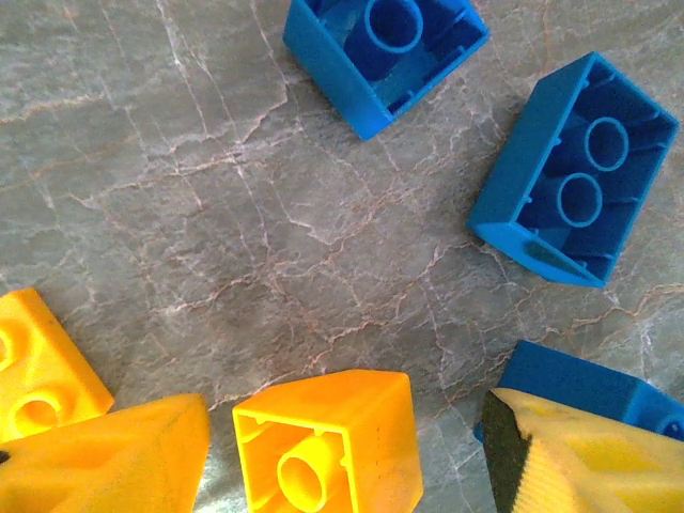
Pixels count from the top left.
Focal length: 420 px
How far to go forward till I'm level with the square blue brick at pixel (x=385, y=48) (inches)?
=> Approximately 1.1 inches.
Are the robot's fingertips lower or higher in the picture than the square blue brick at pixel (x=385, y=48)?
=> In the picture, the robot's fingertips appear lower than the square blue brick at pixel (x=385, y=48).
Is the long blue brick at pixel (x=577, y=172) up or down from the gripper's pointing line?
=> You'd move up.
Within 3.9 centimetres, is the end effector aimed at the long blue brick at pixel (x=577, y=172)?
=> No
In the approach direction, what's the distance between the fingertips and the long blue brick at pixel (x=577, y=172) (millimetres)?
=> 37 millimetres or so.
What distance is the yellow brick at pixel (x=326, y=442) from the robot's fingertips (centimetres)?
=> It's 0.8 centimetres.
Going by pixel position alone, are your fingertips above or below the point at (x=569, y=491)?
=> The fingertips appear above the point at (x=569, y=491) in the shot.
